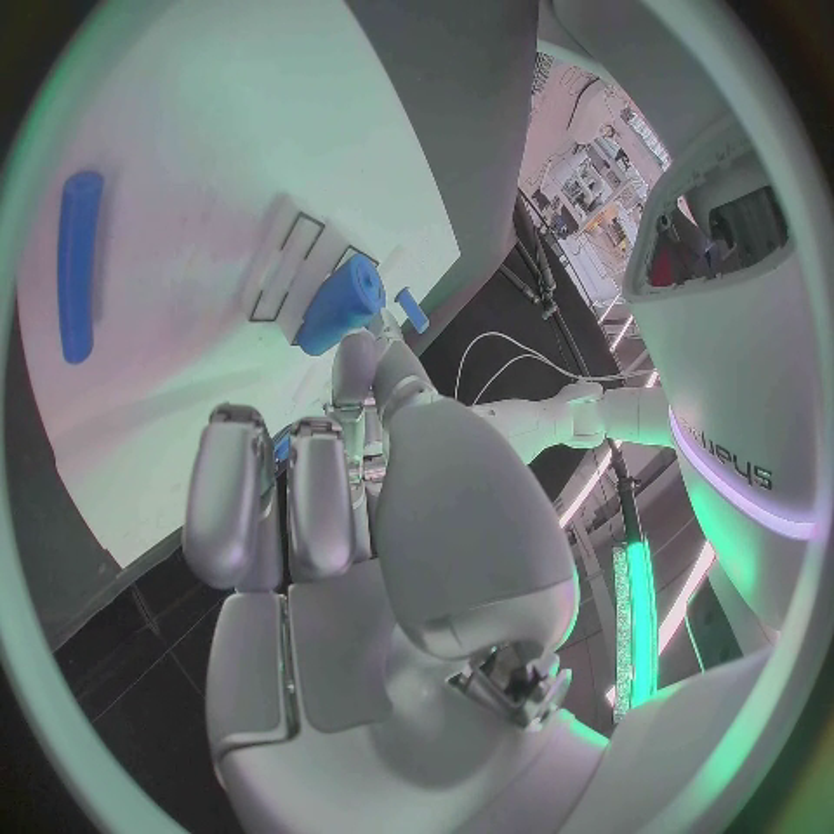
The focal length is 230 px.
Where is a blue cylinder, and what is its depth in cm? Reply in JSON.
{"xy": [351, 296], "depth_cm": 11.9}
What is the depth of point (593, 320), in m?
1.179
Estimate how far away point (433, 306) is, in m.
0.405
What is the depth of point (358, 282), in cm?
11.9
